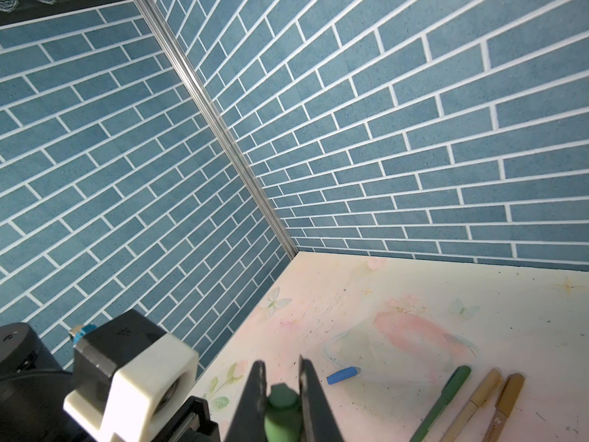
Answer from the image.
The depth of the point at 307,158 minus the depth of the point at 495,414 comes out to 31.9 centimetres.
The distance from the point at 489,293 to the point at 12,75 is 100.4 centimetres.
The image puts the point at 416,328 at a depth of 48.4 centimetres.
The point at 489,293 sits 47.6 centimetres from the camera.
